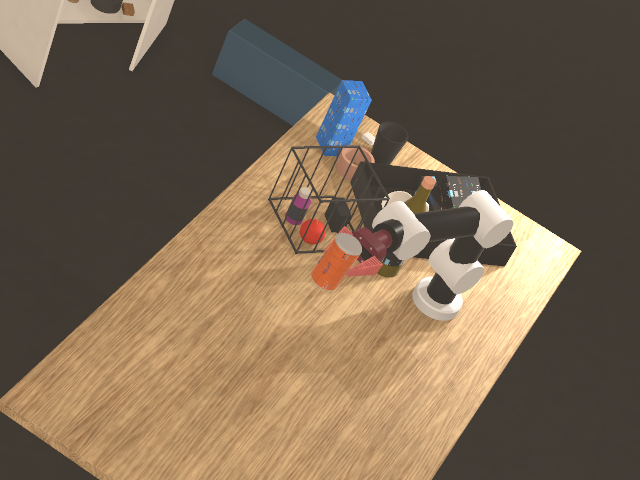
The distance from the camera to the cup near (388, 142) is 4.15 m.
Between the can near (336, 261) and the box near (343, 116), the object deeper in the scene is the box.
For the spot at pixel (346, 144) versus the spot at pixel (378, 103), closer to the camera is the spot at pixel (346, 144).
